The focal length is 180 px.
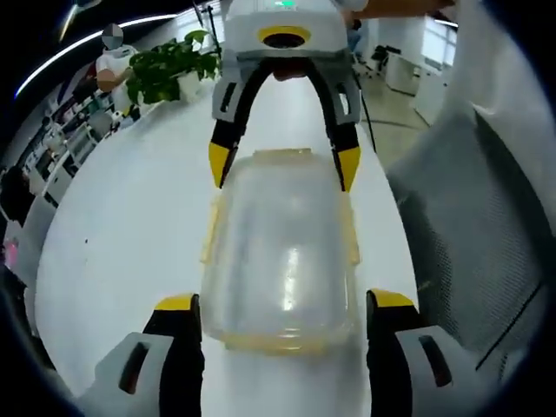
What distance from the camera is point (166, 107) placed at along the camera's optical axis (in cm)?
55.1

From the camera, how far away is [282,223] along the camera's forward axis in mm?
190

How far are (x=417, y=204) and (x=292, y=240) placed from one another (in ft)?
0.612

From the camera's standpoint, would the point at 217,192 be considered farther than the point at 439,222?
Yes

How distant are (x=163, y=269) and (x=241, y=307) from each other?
0.126m

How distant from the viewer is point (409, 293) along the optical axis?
15.6 centimetres

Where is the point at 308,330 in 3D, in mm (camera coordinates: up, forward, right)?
(-107, 136, 23)

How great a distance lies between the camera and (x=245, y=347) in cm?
12.8

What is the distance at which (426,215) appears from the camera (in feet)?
0.636

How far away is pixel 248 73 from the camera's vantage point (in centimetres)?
11.3

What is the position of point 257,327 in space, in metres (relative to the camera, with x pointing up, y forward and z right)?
(-0.103, 0.137, -0.022)

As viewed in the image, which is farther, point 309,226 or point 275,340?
point 309,226

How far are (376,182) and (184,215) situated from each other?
28.5 cm

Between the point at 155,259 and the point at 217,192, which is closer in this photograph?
the point at 155,259

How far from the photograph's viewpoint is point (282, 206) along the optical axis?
0.654 feet

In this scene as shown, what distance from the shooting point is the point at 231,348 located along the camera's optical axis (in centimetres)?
14.1

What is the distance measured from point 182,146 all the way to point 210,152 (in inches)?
10.27
